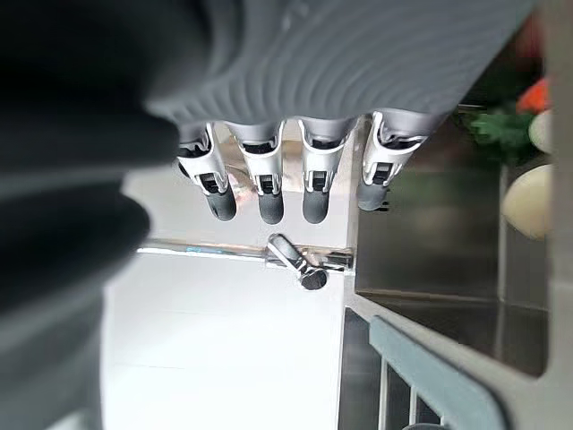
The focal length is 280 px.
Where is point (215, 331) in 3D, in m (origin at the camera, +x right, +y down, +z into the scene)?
(-0.217, 0.384, 1.066)

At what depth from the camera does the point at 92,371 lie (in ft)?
0.229

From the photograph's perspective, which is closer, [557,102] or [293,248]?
[557,102]

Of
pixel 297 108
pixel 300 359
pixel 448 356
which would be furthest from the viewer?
pixel 300 359

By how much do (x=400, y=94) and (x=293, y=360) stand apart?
106.8 cm

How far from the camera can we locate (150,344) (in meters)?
1.083

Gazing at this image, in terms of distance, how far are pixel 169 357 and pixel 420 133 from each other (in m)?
1.188

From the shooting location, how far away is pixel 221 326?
1066 millimetres

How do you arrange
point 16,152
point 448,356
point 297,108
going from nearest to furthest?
point 16,152 → point 297,108 → point 448,356

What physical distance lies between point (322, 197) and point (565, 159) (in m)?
0.106

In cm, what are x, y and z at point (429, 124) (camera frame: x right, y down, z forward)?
(4.7, -3.2, 8.6)

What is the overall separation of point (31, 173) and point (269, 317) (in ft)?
3.453

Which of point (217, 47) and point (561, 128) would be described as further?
point (561, 128)

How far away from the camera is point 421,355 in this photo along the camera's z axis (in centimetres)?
11.8

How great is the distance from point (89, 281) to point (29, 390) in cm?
2.4

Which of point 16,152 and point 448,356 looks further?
point 448,356

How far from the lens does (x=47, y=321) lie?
54mm

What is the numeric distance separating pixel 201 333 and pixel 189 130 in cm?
107.8

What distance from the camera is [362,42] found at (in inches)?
2.09

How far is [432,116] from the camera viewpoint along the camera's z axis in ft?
0.256

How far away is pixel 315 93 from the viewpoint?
6.2 centimetres

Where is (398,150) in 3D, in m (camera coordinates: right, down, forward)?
(0.050, -0.032, 0.113)

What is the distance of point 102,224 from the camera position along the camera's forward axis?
5.9 centimetres
